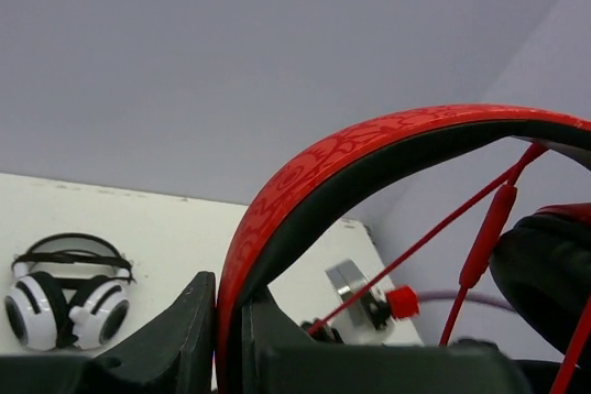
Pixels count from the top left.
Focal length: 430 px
To carry the white-and-black headphones at pixel (x=46, y=323) over to the red headphones at pixel (x=325, y=178), should the arm head toward the left side of the frame?
Answer: no
If the red headphones at pixel (x=325, y=178) and the white-and-black headphones at pixel (x=46, y=323) traded places, would the white-and-black headphones at pixel (x=46, y=323) then be on the left or right of the red headphones at pixel (x=325, y=178) in the photo?
Answer: right
